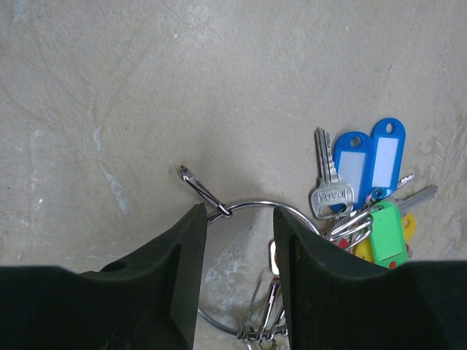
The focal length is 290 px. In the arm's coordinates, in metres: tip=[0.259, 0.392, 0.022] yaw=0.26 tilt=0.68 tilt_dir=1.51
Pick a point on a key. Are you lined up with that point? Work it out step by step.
Key: pixel (331, 192)
Where the gripper would land, going straight down: (232, 204)
Error right in the image: about 0.060 m
Error up in the image: about 0.002 m
Image right, in the arm's axes = (cos(yaw), sin(yaw)) = (cos(0.26), sin(0.26)) = (0.966, 0.257)
Image up, in the arm's axes = (-sin(yaw), cos(yaw)) = (-0.257, 0.966)
Move = error right * image right + error up * image up = 0.060 * (0.966, 0.257) + 0.002 * (-0.257, 0.966) = (0.057, 0.017) m
New position = tip + move = (0.259, 0.392) + (0.057, 0.017) = (0.316, 0.409) m
Length of the move = sqrt(0.057^2 + 0.017^2) = 0.059 m
Lined up (within 0.02 m)? 0.059 >= 0.02, so no
